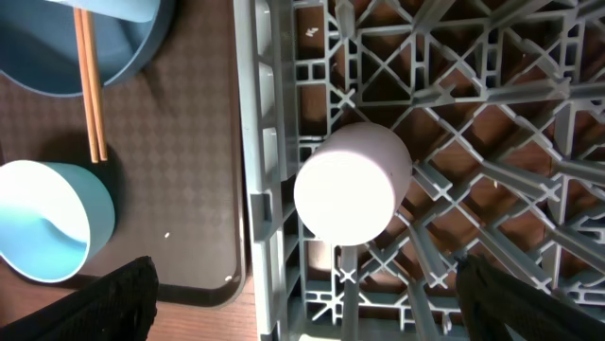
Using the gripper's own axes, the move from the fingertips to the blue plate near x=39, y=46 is 251 mm to the left, 57 mm up and 240 mm forward.
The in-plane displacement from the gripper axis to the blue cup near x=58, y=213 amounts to 268 mm to the left and 113 mm down.
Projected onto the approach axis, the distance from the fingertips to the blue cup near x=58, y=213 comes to 211 mm.
